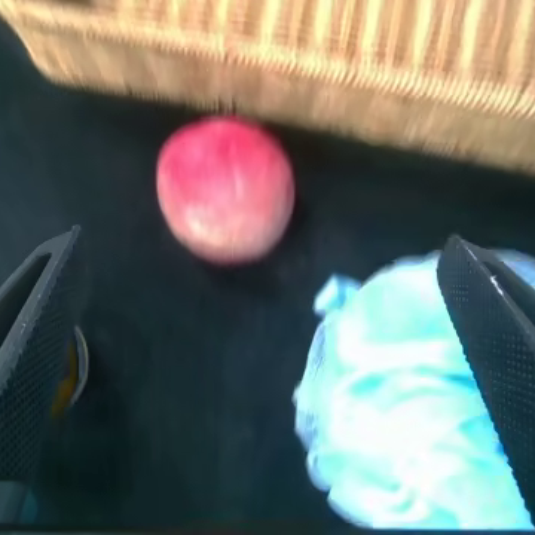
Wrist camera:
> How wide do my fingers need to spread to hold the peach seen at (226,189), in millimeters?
about 66 millimeters
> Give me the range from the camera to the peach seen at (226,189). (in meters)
about 0.213 meters
